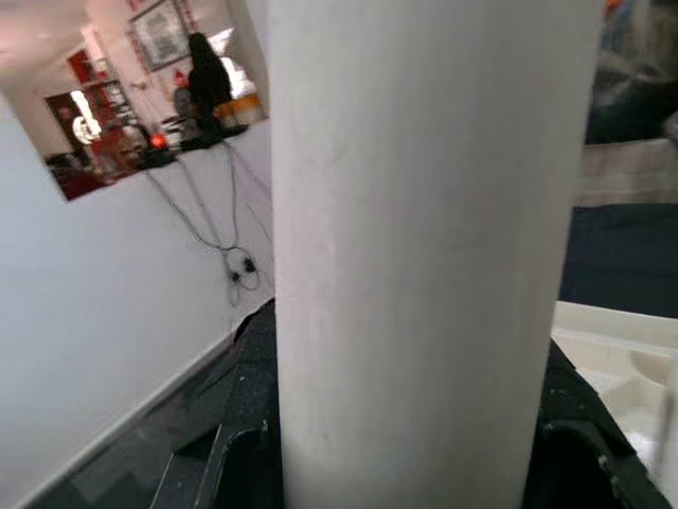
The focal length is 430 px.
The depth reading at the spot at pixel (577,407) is 6.5 centimetres.
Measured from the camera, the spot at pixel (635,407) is 33.4 centimetres away.
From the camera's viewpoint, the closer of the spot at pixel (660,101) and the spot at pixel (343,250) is the spot at pixel (343,250).
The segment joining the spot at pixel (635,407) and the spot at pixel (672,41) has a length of 83.4 centimetres.
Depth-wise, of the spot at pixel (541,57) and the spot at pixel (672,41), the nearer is the spot at pixel (541,57).
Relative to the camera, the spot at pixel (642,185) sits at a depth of 88.1 centimetres.
